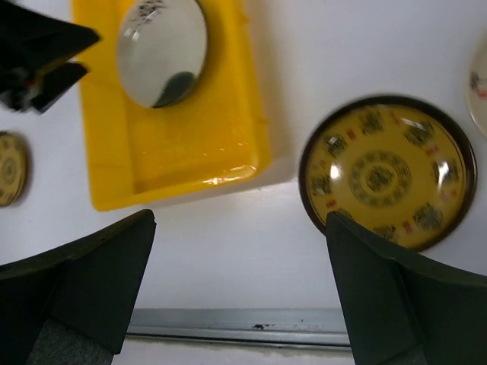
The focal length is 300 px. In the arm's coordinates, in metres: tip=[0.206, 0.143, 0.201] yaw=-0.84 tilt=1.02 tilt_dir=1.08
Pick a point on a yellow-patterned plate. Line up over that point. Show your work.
Yellow-patterned plate: at (388, 163)
Where the gripper would land: (332, 208)
Offset right in the picture: about 0.054 m
Offset up in the picture: about 0.043 m
Picture right, in the arm's axes = (cos(yaw), sin(yaw)) = (cos(-0.84), sin(-0.84)) = (0.667, -0.745)
Picture up, in the arm's axes = (-sin(yaw), cos(yaw)) = (0.745, 0.667)
Move = offset right * picture right + offset up * picture up = 0.054 * (0.667, -0.745) + 0.043 * (0.745, 0.667) = (0.068, -0.012) m
New position = tip + move = (0.206, 0.143) + (0.068, -0.012) = (0.274, 0.131) m
Length of the move = sqrt(0.068^2 + (-0.012)^2) = 0.069 m
Lined up before moving (within 0.02 m)? 0.069 >= 0.02, so no
